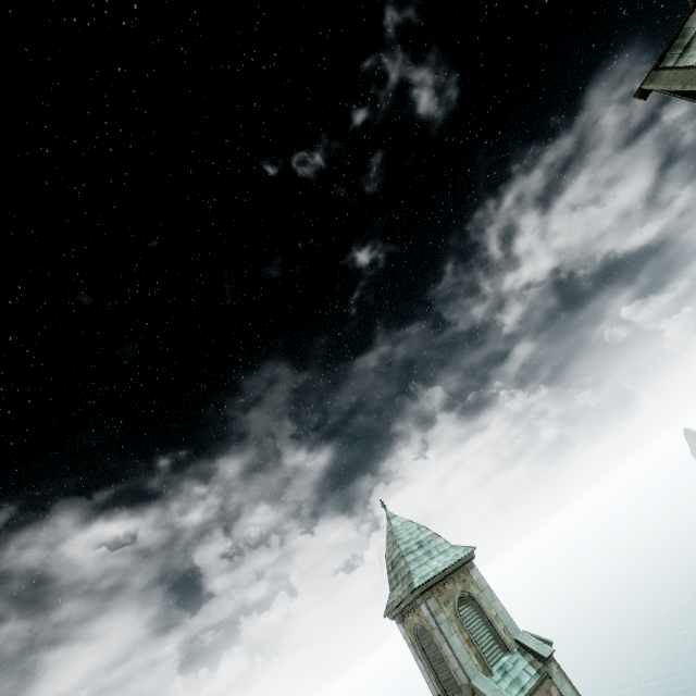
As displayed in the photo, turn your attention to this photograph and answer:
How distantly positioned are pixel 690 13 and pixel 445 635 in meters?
29.7

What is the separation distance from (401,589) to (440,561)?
10.6ft

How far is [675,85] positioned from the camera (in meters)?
11.2

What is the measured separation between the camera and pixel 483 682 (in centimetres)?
1880

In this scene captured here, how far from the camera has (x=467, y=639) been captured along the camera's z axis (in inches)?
806

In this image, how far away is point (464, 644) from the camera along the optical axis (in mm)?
20266

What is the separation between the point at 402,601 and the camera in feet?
75.2

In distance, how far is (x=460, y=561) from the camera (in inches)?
933

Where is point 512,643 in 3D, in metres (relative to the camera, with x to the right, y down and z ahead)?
(9.93, 17.79, 20.97)

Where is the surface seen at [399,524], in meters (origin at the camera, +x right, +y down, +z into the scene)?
(3.93, 13.44, 26.47)

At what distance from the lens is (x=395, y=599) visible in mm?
23938

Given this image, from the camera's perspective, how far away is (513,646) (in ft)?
68.4

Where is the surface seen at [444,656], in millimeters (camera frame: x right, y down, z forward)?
(5700, 18259, 20609)

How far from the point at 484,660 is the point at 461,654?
1.33 m

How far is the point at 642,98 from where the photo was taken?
41.3 feet

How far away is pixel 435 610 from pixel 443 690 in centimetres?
465

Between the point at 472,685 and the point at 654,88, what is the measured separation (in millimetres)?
28293
